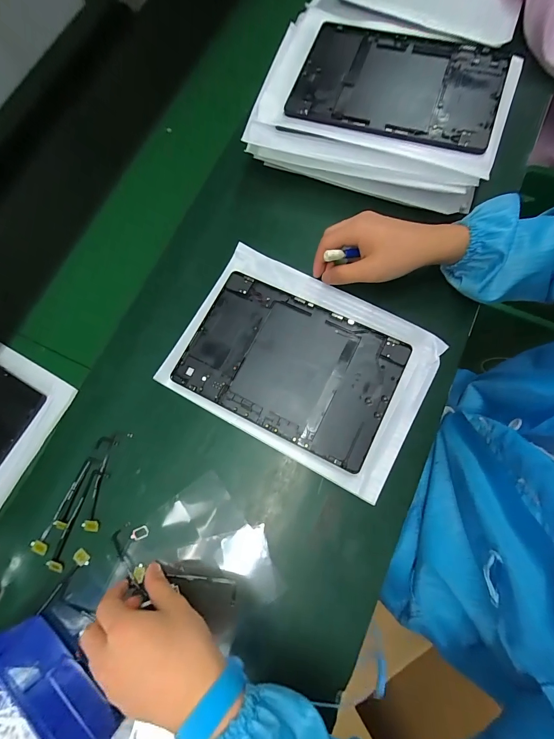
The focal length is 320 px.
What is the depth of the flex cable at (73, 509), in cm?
34.4
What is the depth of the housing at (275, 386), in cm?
37.2
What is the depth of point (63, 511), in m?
0.346
